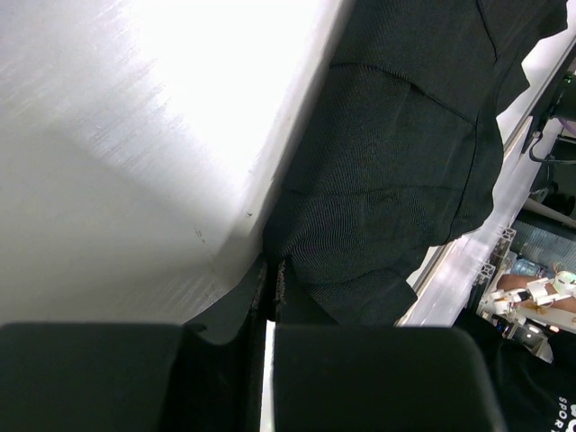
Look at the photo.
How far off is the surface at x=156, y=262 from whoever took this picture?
roughly 108 mm
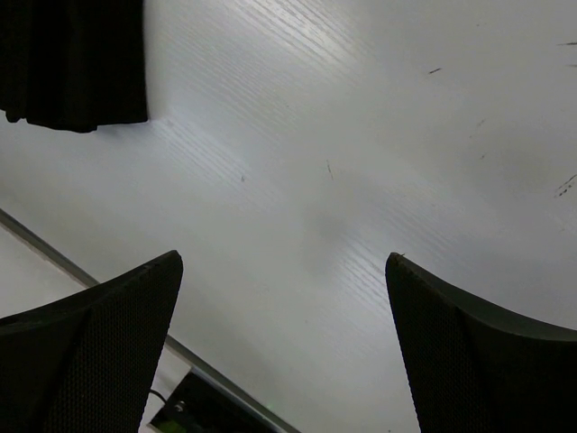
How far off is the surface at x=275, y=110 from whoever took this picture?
roughly 265 mm
